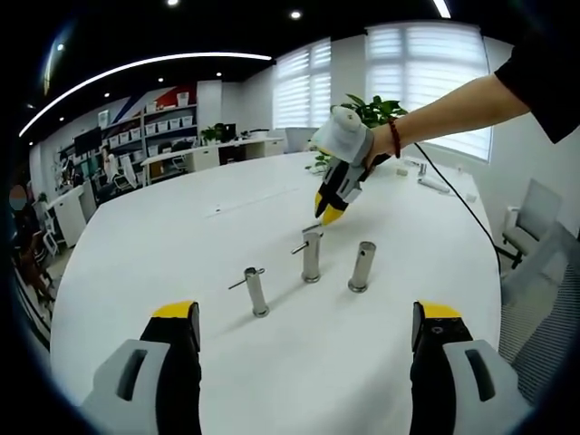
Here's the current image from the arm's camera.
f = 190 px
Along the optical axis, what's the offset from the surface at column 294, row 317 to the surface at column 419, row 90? about 147.7 cm
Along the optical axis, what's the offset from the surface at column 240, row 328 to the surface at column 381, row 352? about -2.9 cm
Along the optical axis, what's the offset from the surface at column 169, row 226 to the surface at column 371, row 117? about 34.7 cm
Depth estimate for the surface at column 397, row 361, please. about 13.3 cm
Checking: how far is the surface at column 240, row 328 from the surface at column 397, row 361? about 16.6 cm
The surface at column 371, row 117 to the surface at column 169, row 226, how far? about 84.4 cm
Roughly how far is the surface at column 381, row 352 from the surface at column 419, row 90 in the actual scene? about 274.1 cm
